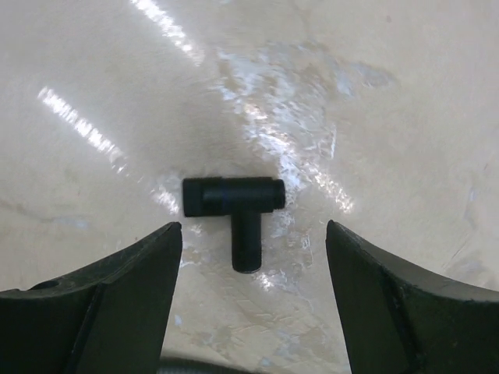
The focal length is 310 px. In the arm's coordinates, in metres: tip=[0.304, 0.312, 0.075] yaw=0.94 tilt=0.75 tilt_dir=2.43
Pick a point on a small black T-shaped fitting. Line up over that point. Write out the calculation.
Small black T-shaped fitting: pixel (242, 198)
Going straight down, the gripper lands at: (248, 211)
Error right in the image ≈ -0.005 m
Error up in the image ≈ 0.008 m
Image right, in the arm's axes = (cos(yaw), sin(yaw)) = (cos(0.94), sin(0.94)) = (0.590, 0.808)
Image up, in the arm's axes = (-sin(yaw), cos(yaw)) = (-0.808, 0.590)
Move = error right × image right + error up × image up = -0.005 × (0.590, 0.808) + 0.008 × (-0.808, 0.590) = (-0.009, 0.001) m
Target = tip + move = (0.304, 0.312) + (-0.009, 0.001) = (0.295, 0.313) m
Distance to move = √((-0.009)² + 0.001²) = 0.009 m
Lined up already (within 0.02 m)? 0.009 < 0.02, so yes
